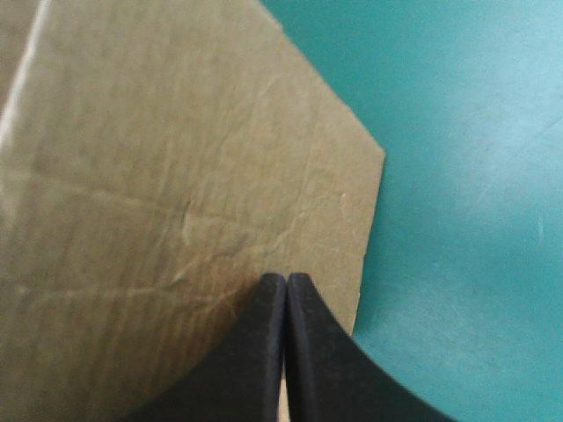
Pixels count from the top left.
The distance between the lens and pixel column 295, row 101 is 126 millimeters.
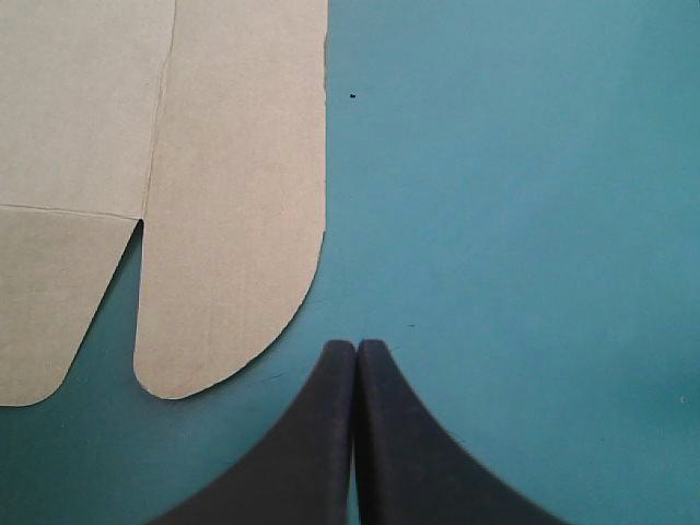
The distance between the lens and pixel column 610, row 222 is 325 millimeters.
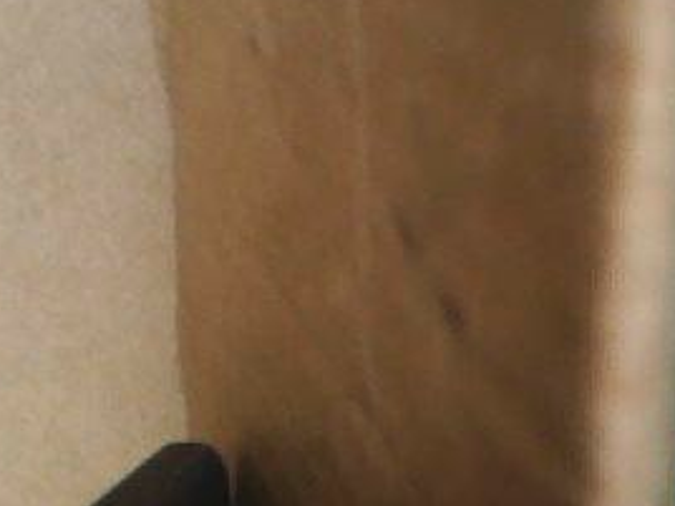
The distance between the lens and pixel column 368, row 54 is 99 millimeters.
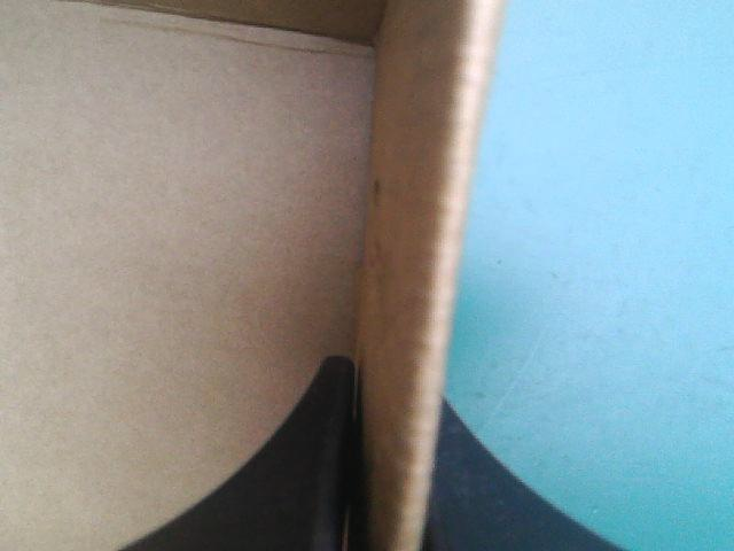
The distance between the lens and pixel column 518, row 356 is 168 millimeters.
